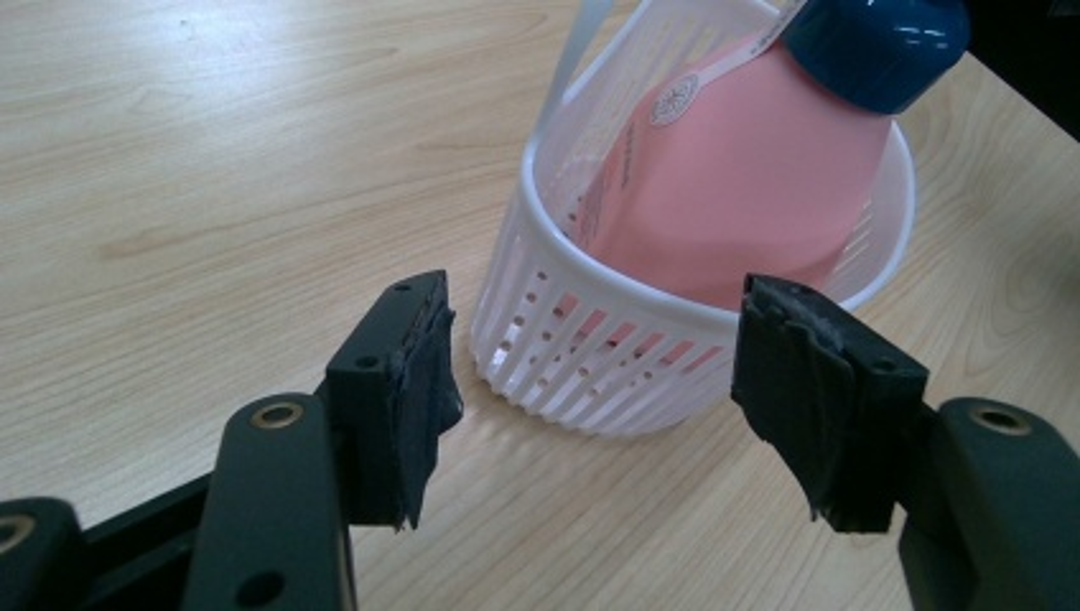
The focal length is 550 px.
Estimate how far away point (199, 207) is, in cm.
18.5
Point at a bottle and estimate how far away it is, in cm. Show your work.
Pixel: (729, 192)
Opposite edges: (684, 74), (870, 185)
Apparent size = √((870 − 684)² + (185 − 74)²) = 217 px
Physical size ≈ 5.4 cm
Depth = focal length × physical size / apparent size = 550 × 5.4 / 217 = 13.7 cm
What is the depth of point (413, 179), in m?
0.22
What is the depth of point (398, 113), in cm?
23.8
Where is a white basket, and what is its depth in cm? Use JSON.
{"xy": [625, 388], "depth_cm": 15.5}
